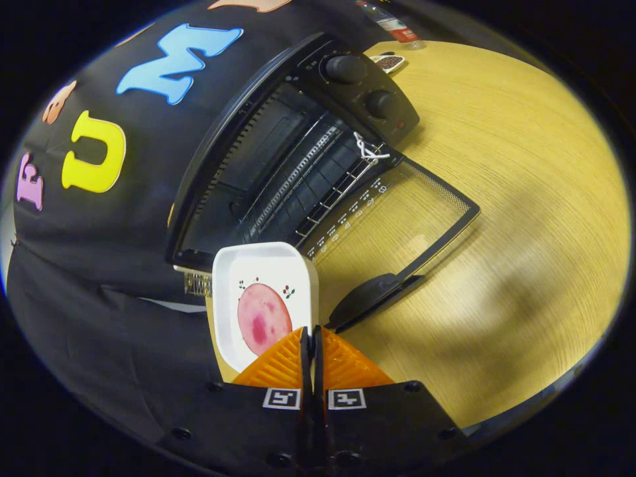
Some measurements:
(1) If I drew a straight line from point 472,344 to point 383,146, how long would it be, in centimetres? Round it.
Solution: 24 centimetres
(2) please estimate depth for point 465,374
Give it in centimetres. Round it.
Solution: 13 centimetres
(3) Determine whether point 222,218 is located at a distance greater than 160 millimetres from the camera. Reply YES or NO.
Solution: YES
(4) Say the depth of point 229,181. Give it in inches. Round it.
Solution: 16 inches
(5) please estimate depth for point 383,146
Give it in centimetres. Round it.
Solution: 21 centimetres
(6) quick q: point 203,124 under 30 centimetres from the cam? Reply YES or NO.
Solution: NO
